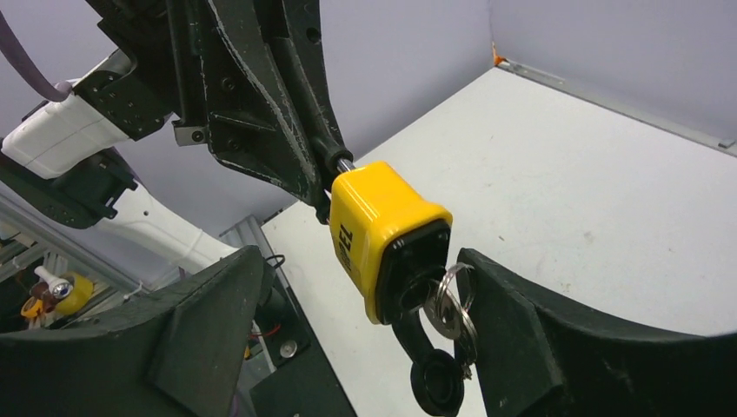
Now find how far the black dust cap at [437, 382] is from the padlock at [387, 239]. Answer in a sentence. The padlock at [387, 239] and the black dust cap at [437, 382] are 2.3 inches apart.
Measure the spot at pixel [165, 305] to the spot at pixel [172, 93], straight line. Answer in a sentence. The estimated distance from the spot at pixel [172, 93] to the spot at pixel [165, 305] is 9.2 inches.
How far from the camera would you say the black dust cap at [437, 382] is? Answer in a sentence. The range from the camera to the black dust cap at [437, 382] is 5.0 inches.
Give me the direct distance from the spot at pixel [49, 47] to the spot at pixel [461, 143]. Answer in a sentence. The estimated distance from the spot at pixel [461, 143] to the spot at pixel [49, 47] is 28.7 inches.
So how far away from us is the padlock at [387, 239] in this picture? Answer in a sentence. The camera depth at the padlock at [387, 239] is 4.1 inches.
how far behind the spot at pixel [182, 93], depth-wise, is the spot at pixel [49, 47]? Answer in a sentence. Taking the spot at pixel [182, 93] as the reference, the spot at pixel [49, 47] is farther away by 14.3 inches.
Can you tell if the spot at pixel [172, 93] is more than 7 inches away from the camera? yes
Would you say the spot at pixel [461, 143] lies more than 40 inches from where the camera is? no
